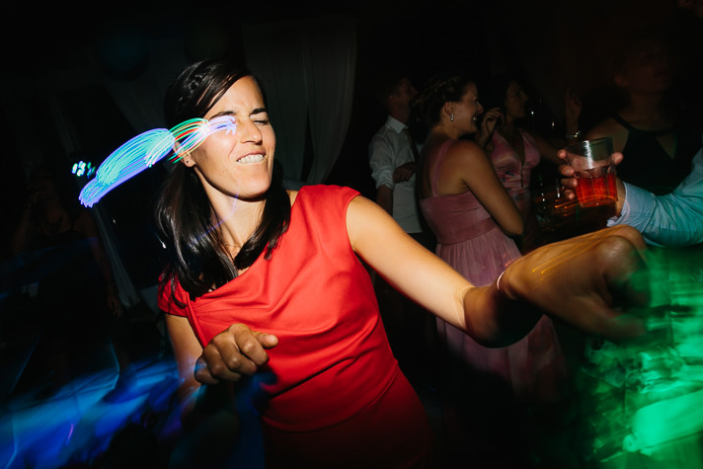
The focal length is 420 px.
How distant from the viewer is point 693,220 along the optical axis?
6.36ft

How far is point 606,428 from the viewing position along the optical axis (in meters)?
2.18

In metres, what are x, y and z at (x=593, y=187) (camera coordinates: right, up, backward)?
(0.99, 0.19, -1.72)

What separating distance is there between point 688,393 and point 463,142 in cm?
181

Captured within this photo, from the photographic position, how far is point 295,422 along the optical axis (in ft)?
4.61

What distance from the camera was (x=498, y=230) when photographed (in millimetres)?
2987

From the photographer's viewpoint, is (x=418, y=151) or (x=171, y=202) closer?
(x=171, y=202)

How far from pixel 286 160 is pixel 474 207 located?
5.08 m

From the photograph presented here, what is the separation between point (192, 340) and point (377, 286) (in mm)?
3520

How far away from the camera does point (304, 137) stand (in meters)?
7.48

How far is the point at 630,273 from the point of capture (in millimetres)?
742

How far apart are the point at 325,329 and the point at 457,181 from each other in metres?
1.83

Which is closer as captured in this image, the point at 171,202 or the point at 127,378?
the point at 171,202

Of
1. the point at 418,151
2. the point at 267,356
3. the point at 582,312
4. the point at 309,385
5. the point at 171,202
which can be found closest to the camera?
the point at 582,312

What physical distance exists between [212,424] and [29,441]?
103 cm

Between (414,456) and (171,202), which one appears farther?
(171,202)

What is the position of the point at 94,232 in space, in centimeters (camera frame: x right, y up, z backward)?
(-280, 2, -451)

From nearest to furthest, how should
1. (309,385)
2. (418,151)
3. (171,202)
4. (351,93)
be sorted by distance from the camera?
(309,385) → (171,202) → (418,151) → (351,93)

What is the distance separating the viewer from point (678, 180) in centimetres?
248

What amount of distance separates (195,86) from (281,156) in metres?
6.01

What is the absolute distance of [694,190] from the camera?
195cm

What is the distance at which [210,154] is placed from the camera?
152 cm

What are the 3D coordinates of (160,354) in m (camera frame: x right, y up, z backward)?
(-2.21, -1.39, -4.78)
